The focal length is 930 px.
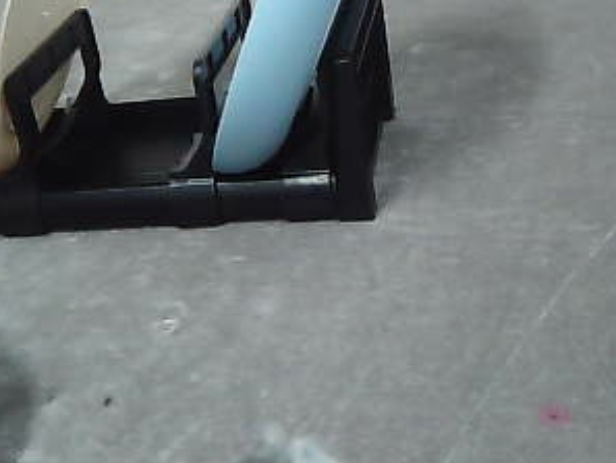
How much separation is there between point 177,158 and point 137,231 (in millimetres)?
59

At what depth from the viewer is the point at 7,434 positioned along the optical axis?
33.3 centimetres

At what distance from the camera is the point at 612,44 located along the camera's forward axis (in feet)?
1.778

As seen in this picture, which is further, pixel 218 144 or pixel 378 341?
pixel 218 144

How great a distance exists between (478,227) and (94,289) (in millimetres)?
168

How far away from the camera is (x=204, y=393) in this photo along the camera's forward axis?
335 mm

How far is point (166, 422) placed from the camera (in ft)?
1.066

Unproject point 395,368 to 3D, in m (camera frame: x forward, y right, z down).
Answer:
(0.331, 0.031, 0.049)

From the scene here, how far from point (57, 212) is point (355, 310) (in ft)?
0.556

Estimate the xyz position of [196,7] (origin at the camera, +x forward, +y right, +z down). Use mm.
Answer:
(725, -86, -171)

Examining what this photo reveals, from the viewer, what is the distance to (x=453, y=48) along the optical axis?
0.577 metres

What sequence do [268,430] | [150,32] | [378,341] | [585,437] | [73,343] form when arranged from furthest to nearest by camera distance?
[150,32]
[73,343]
[378,341]
[268,430]
[585,437]

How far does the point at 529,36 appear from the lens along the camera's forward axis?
57.4cm

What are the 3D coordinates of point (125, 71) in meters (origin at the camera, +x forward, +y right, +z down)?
(0.630, -0.122, -0.107)

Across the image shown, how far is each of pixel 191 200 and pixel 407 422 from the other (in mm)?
172

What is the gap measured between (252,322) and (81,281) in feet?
0.305

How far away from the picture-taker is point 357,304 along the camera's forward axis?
1.203 feet

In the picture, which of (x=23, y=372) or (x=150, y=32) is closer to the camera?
(x=23, y=372)

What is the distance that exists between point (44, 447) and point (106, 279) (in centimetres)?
10.4

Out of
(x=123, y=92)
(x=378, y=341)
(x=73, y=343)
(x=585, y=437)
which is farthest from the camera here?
(x=123, y=92)

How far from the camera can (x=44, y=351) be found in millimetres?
374

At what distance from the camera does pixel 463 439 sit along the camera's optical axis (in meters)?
0.296

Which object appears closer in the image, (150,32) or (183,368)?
(183,368)
